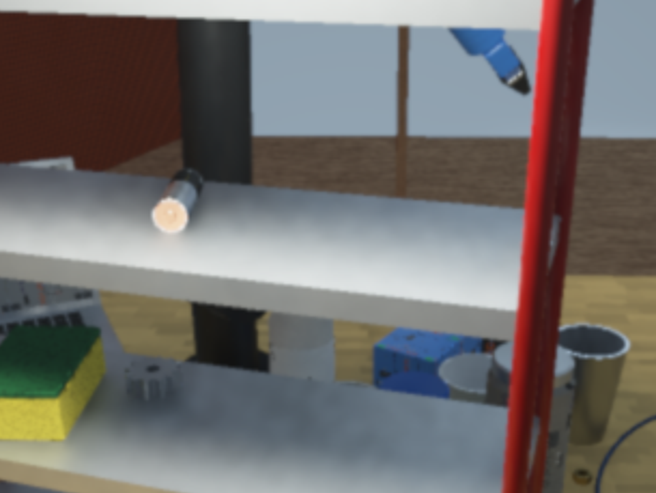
Between the battery at column 177, row 201 and the point at column 622, row 341, how much farther out is the latter? Answer in a sentence.
Answer: Seen from the camera, the point at column 622, row 341 lies further off than the battery at column 177, row 201 by about 33.5 cm.
please estimate depth for the point at column 652, row 431
Answer in a sentence.
Answer: In this image, the depth of the point at column 652, row 431 is roughly 92.9 cm.
If I'm looking through this camera, how far away is the point at column 480, row 423? Answer in a sentence.
Answer: Along the camera's viewing axis, the point at column 480, row 423 is 63.7 cm out.
Depth of the point at column 54, row 371 from the viewer? Answer in a sentence.
Answer: The photo places the point at column 54, row 371 at a depth of 63.8 cm.
